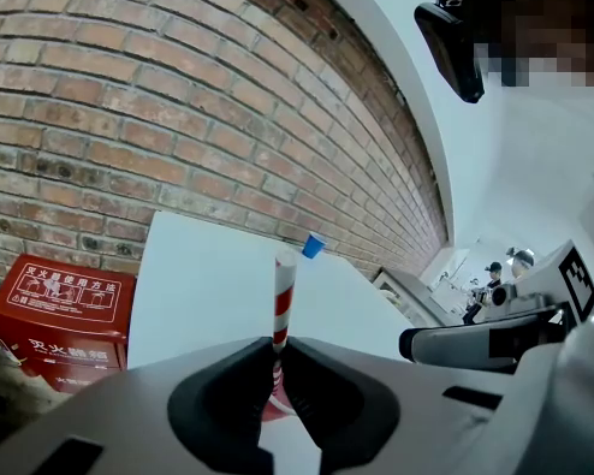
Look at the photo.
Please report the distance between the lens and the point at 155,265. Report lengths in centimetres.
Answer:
24.5 cm
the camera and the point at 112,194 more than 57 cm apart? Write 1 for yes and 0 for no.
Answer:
0
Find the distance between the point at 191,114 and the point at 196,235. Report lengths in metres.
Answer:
0.281 m
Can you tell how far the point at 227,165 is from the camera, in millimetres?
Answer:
433 mm
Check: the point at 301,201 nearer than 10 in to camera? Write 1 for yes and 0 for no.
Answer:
0
